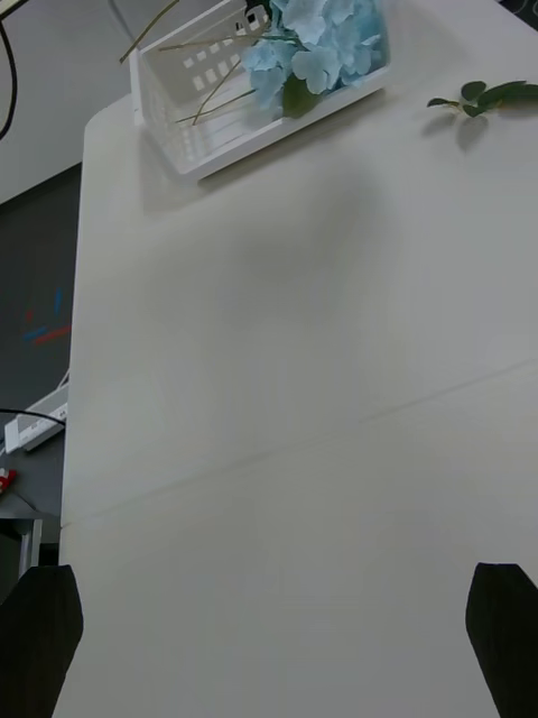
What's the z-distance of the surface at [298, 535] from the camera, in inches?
14.9 in
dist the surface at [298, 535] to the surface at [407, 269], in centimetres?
28.9 cm
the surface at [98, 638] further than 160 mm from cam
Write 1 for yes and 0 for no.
1
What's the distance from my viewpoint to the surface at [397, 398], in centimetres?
40.4 cm
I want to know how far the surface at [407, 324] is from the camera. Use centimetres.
43.6 cm
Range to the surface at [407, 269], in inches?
18.4 in
